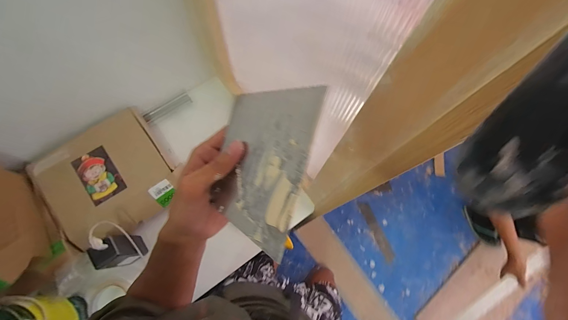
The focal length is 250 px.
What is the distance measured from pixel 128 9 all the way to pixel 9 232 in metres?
0.45

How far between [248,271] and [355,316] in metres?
1.00

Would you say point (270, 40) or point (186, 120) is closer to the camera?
point (270, 40)

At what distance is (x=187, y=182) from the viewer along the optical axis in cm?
23.1

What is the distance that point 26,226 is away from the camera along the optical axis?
48.7 centimetres

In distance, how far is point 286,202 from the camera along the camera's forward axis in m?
0.20

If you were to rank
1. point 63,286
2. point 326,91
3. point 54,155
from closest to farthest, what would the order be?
1. point 326,91
2. point 63,286
3. point 54,155

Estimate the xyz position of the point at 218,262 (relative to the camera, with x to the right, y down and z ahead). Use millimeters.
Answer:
(-155, 240, 599)

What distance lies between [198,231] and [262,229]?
0.09 meters

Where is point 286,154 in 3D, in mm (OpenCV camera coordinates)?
(2, -4, 212)

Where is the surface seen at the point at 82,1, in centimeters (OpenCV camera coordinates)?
(-25.3, -19.8, 31.8)

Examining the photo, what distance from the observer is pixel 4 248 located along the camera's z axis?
440mm

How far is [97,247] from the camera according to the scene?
0.48m

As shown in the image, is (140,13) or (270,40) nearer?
(140,13)

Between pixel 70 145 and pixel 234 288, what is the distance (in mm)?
524

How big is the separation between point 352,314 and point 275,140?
4.721 ft

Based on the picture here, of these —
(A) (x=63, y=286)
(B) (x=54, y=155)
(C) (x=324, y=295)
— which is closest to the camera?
(A) (x=63, y=286)

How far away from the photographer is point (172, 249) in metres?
0.29

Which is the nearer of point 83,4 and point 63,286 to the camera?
point 83,4

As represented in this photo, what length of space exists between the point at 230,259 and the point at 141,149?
14.69 inches

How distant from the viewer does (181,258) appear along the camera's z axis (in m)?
0.30

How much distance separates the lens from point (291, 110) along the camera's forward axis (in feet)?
0.70

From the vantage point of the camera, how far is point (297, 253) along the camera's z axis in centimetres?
142.6
